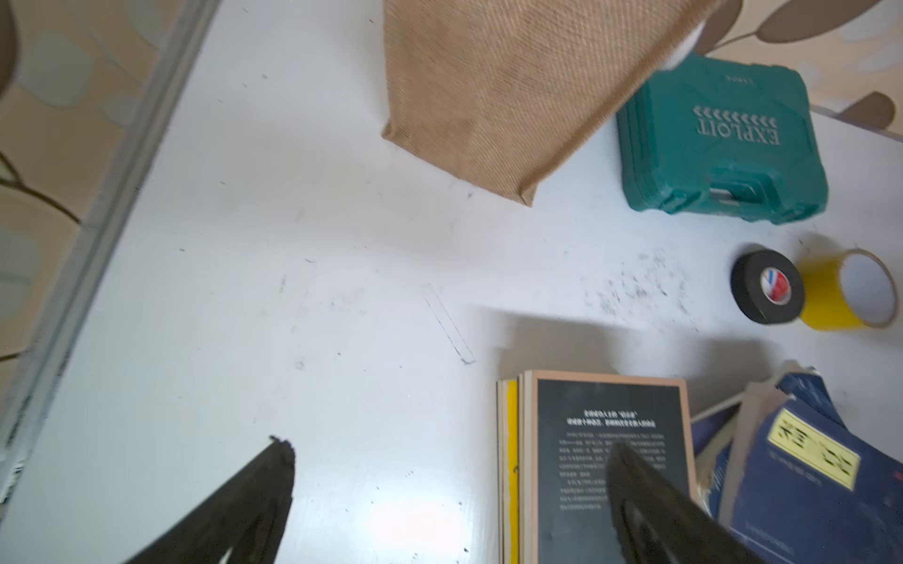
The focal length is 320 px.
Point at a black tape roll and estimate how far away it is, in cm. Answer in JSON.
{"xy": [766, 280], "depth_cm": 38.4}
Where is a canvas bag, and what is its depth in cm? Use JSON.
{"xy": [509, 77], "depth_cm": 22.8}
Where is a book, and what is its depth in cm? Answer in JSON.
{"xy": [581, 414], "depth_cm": 26.6}
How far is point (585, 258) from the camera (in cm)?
36.6
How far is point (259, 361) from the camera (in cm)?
28.9
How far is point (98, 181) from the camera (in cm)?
32.3
